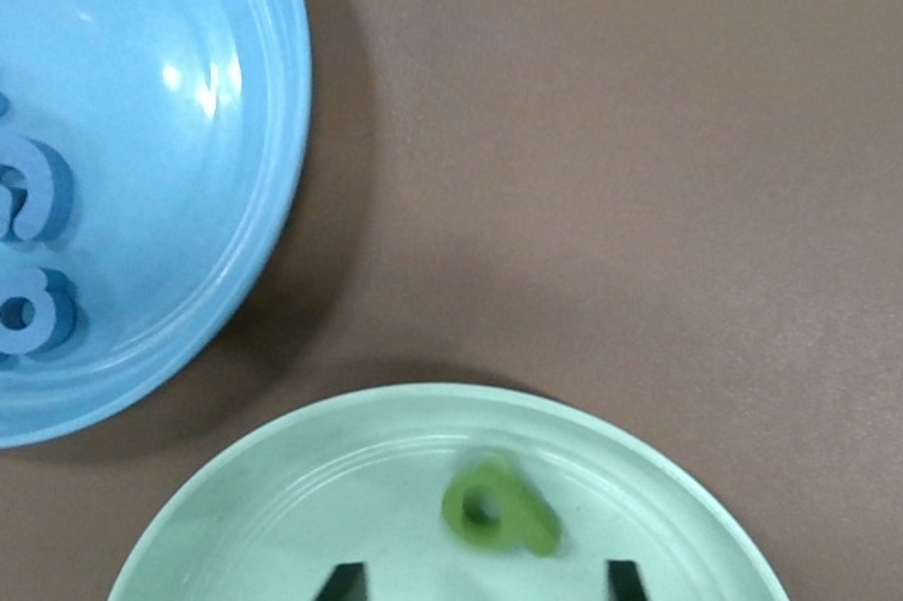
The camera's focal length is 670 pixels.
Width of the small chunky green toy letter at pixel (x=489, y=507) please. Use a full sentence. Measured across, the small chunky green toy letter at pixel (x=489, y=507) comes to 2.9 centimetres.
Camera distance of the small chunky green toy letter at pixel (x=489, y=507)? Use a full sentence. The camera is separated from the small chunky green toy letter at pixel (x=489, y=507) by 18.8 centimetres.
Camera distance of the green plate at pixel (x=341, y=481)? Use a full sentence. In this image, the depth of the green plate at pixel (x=341, y=481) is roughly 18.7 centimetres.
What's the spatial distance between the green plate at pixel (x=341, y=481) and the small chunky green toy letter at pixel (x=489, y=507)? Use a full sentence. Taking depth into account, the green plate at pixel (x=341, y=481) and the small chunky green toy letter at pixel (x=489, y=507) are 4.2 centimetres apart.
